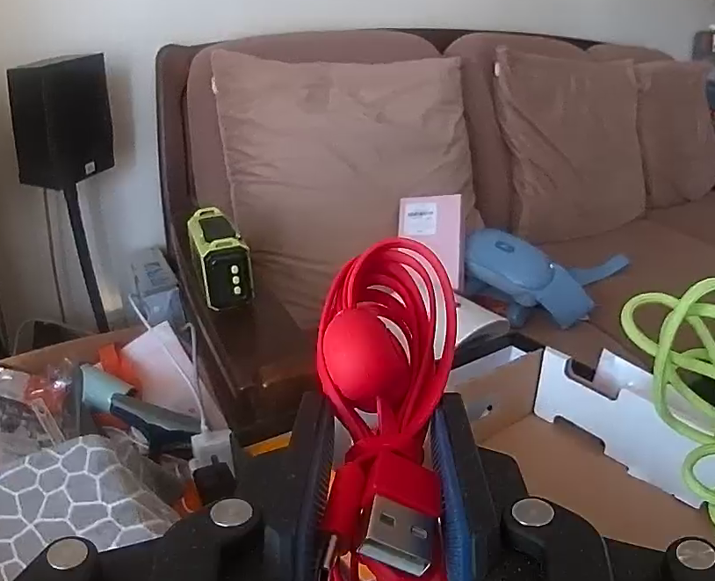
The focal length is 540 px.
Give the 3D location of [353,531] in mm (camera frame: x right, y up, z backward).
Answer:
(-1, -42, -88)

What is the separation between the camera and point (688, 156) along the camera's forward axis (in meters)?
1.51

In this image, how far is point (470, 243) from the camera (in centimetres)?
95.7

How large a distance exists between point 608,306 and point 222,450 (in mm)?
744

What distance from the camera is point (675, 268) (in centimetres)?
108.9

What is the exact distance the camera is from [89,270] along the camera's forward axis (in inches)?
38.81

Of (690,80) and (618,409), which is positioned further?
(690,80)

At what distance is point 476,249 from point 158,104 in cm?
70.4

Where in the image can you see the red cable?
[390,338]

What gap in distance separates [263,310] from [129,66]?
0.69m

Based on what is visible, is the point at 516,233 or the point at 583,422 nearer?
the point at 583,422

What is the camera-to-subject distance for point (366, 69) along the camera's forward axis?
1.03m

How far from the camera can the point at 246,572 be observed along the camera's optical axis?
0.07 m

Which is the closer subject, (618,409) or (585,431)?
(618,409)

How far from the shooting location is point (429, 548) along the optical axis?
85 millimetres

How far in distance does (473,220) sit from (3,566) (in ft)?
3.35

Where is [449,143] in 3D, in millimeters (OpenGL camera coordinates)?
(186, 299, -1070)

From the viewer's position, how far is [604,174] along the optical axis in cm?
130.4
